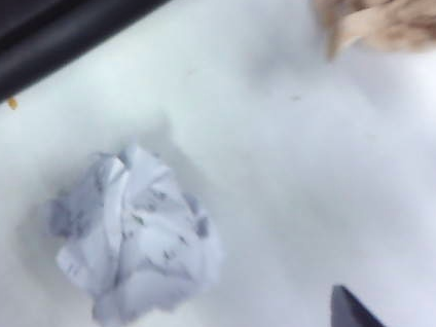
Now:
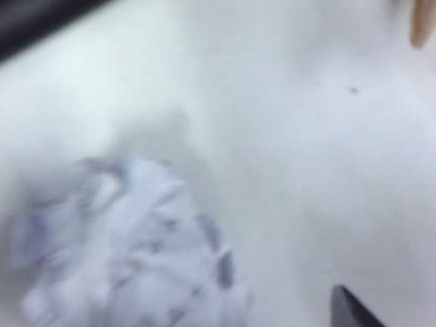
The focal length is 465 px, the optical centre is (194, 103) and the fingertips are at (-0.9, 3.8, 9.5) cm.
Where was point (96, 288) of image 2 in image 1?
[111, 238]
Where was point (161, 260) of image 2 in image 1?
[157, 217]
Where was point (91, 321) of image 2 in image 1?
[109, 262]
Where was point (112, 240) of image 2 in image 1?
[121, 204]
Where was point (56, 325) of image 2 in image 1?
[82, 270]
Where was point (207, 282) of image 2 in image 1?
[190, 233]
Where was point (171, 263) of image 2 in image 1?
[164, 220]
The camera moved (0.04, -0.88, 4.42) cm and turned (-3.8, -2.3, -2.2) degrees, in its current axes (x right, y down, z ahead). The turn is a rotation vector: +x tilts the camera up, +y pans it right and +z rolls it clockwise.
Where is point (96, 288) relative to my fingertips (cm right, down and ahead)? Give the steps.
In image 1: (111, 238)
Lens distortion: small
Corrected for the turn = (111, 238) rotated by (3.8, 2.3, 2.2) degrees = (127, 202)
Parallax in y = 202 - 288 = -86 px
Pixels from centre = 202 - 103 = 99 px
Depth = (focal length * move down - pixels from centre * move ahead) / parallax = (465 * (-0.88) - 99 * 4.42) / (-86) = (-409.2 - 437.58) / (-86) = -846.78 / (-86) = 9.8 cm
Right of the camera = (x - centre x) * depth / focal length = (96 - 194) * 9.8 / 465 = -2.1 cm
Down from the camera = (y - centre y) * depth / focal length = (288 - 103) * 9.8 / 465 = 3.9 cm
Offset = (right, down, depth) - fingertips = (-2.1, 3.9, 9.8) - (-0.9, 3.8, 9.5) = (-1.2, 0.1, 0.3) cm
Would the fingertips close on that exact spot? yes
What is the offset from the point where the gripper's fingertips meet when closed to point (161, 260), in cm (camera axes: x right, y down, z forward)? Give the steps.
In image 1: (157, 217)
Lens distortion: small
Corrected for the turn = (157, 217) rotated by (3.8, 2.3, 2.2) degrees = (172, 183)
Parallax in y = 183 - 260 = -77 px
Pixels from centre = 183 - 103 = 80 px
Depth = (focal length * move down - pixels from centre * move ahead) / parallax = (465 * (-0.88) - 80 * 4.42) / (-77) = (-409.2 - 353.6) / (-77) = -762.8 / (-77) = 9.9 cm
Right of the camera = (x - centre x) * depth / focal length = (161 - 194) * 9.9 / 465 = -0.7 cm
Down from the camera = (y - centre y) * depth / focal length = (260 - 103) * 9.9 / 465 = 3.3 cm
Offset = (right, down, depth) - fingertips = (-0.7, 3.3, 9.9) - (-0.9, 3.8, 9.5) = (0.2, -0.5, 0.4) cm
Would the fingertips close on that exact spot? maybe
